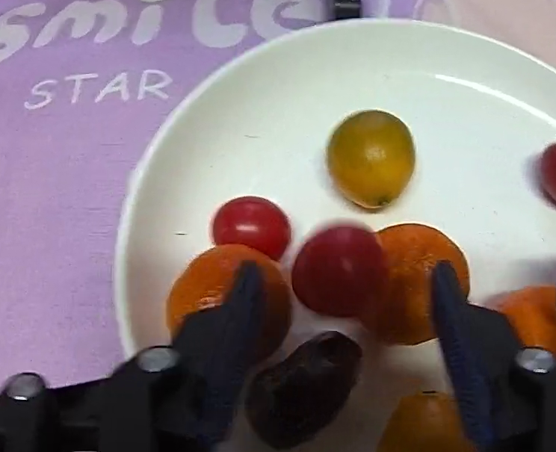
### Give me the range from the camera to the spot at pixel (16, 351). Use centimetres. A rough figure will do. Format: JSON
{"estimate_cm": 17}

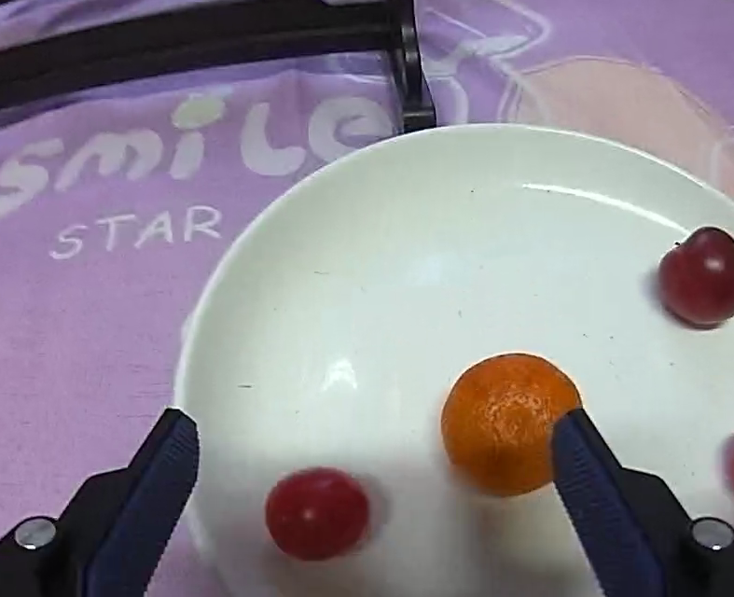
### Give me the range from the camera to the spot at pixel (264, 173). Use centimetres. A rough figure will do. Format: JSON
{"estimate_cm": 27}

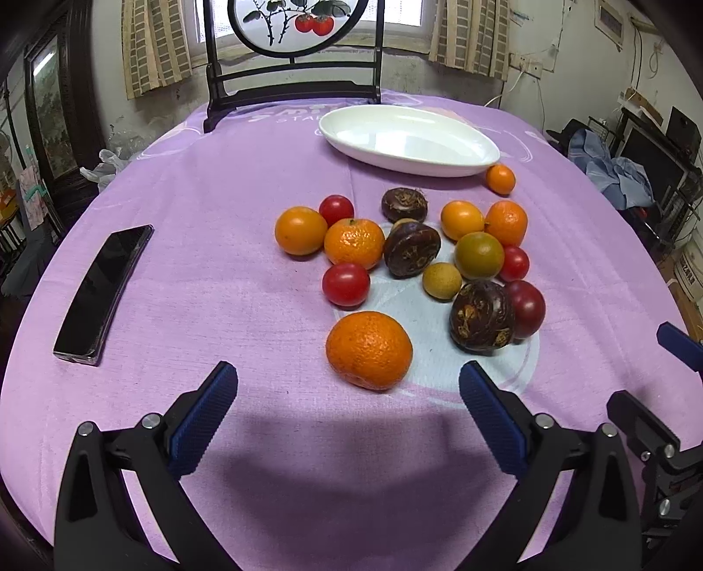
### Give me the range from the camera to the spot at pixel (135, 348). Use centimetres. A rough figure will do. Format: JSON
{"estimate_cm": 15}

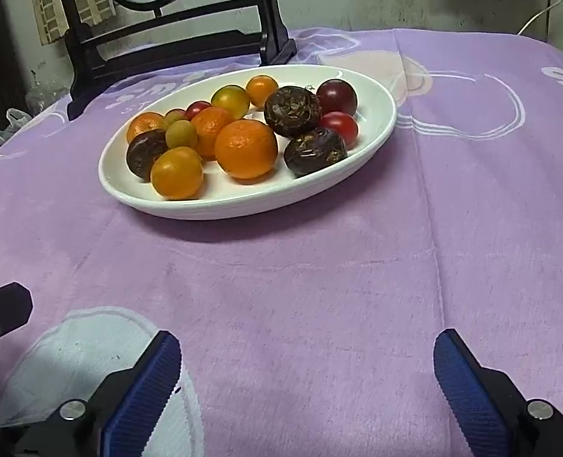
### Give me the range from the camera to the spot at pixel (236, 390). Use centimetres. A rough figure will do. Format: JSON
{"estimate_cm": 16}

